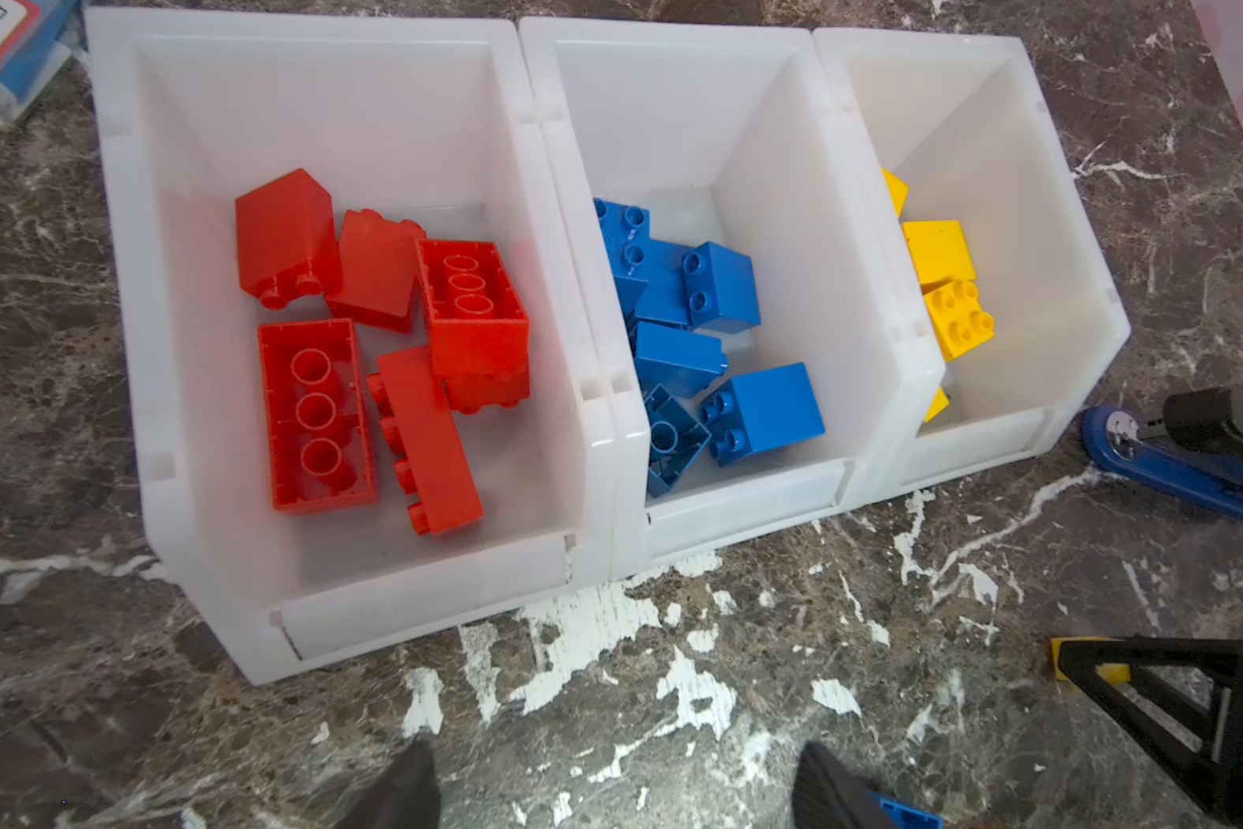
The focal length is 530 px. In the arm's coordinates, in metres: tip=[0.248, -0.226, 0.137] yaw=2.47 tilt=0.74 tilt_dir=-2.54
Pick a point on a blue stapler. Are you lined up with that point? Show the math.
Blue stapler: pixel (1162, 464)
Where the gripper would land if lowered straight down: (521, 682)
Offset right in the picture ≈ 0.381 m
Offset up in the picture ≈ 0.105 m
Picture right, in the arm's axes = (cos(yaw), sin(yaw)) = (cos(2.47), sin(2.47)) = (-0.783, 0.622)
Picture up, in the arm's axes = (-sin(yaw), cos(yaw)) = (-0.622, -0.783)
Move = offset right × picture right + offset up × picture up = 0.381 × (-0.783, 0.622) + 0.105 × (-0.622, -0.783) = (-0.364, 0.155) m
Goal = tip + move = (0.248, -0.226) + (-0.364, 0.155) = (-0.116, -0.071) m
Distance to move = √((-0.364)² + 0.155²) = 0.396 m
Lined up (within 0.02 m)? 0.396 ≥ 0.02, so no
